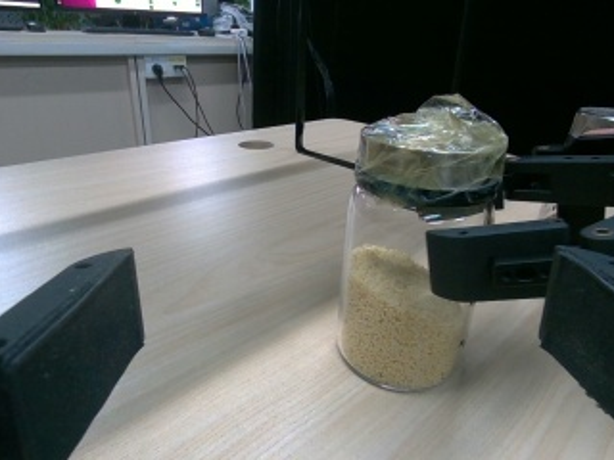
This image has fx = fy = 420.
For this image, is the surface at x=382, y=301 less than 4 inches away from the camera? Yes or no? no
Has the surface at x=258, y=215 got more than 7 inches of space between it and the camera? Yes or no? yes
Could you estimate how much farther the surface at x=171, y=204 is from the camera than the surface at x=451, y=382? 7.1 inches
What's the depth of the surface at x=208, y=163 in this frame? 19.1 inches
how far between the surface at x=415, y=432 and the surface at x=258, y=215 8.9 inches
the depth at the surface at x=459, y=351? 7.3 inches
